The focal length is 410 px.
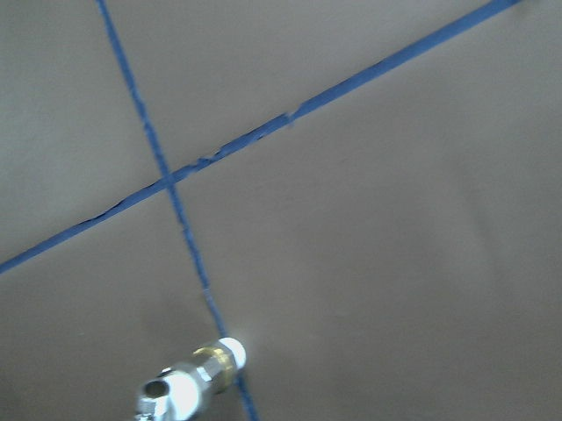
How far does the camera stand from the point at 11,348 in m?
0.45

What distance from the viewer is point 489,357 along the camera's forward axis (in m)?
0.30

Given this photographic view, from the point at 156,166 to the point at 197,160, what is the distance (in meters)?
0.04

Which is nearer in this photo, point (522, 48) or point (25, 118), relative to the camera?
point (522, 48)

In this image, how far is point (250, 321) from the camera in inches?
14.19

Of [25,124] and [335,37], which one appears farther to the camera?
[25,124]

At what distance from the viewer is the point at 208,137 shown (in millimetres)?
366

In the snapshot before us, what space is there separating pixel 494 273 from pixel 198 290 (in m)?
0.25

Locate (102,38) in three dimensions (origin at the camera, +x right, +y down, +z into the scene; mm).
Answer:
(-180, -171, 406)

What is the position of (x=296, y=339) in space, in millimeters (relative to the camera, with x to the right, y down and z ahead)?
(12, 113, 350)

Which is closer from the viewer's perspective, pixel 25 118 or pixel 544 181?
pixel 544 181

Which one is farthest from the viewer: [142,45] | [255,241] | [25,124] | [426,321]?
[25,124]

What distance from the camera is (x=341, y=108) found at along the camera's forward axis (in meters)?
0.33

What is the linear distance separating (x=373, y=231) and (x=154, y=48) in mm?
262

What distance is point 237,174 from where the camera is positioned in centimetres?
35.8

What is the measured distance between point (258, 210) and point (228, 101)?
10.1 centimetres

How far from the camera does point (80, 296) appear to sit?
0.42 m

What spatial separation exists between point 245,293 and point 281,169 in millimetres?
114

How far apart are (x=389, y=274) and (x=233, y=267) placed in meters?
0.14

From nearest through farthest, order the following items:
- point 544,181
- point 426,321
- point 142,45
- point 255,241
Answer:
point 544,181
point 426,321
point 255,241
point 142,45

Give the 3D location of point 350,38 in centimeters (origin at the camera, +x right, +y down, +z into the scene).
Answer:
(5.5, -13.8, 32.7)

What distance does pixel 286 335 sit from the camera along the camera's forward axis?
0.35 m

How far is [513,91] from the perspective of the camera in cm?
28.9
